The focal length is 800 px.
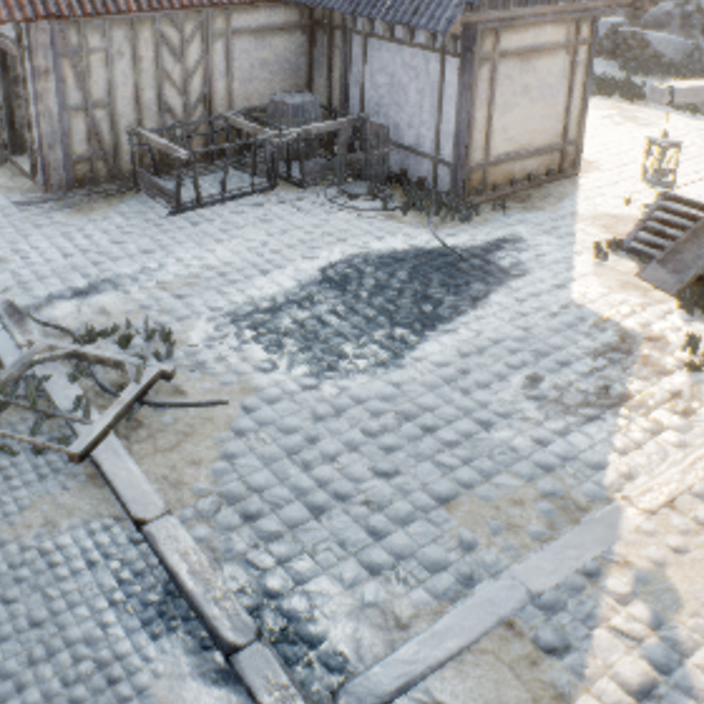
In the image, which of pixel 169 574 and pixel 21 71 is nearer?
pixel 169 574

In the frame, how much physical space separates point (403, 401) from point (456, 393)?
575 mm

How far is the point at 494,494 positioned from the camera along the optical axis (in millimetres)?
7384

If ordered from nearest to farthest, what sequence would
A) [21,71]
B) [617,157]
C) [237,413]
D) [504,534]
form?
[504,534]
[237,413]
[21,71]
[617,157]

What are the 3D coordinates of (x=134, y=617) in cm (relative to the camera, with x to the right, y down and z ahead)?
(-157, 181, 621)

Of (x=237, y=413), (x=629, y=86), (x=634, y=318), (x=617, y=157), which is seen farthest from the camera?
(x=629, y=86)

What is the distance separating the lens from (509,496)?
24.2 feet

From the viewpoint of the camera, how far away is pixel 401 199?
1322 cm

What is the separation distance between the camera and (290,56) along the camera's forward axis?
14.4m

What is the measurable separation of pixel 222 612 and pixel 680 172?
40.2ft

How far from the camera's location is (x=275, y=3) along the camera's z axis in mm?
13634

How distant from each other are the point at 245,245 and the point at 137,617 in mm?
6314

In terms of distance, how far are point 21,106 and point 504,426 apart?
10664 millimetres

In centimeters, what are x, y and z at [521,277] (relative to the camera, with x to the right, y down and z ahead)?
(225, -107, 1091)

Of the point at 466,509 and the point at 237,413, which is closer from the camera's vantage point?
the point at 466,509

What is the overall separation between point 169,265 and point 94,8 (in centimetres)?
451

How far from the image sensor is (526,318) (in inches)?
393

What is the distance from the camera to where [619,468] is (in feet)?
25.4

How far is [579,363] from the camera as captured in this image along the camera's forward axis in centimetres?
918

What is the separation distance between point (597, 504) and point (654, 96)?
4326 millimetres

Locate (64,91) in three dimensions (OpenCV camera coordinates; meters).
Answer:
(-4.61, -4.16, 12.09)

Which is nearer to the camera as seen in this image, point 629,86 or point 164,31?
point 164,31

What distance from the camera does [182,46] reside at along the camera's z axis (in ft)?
42.5
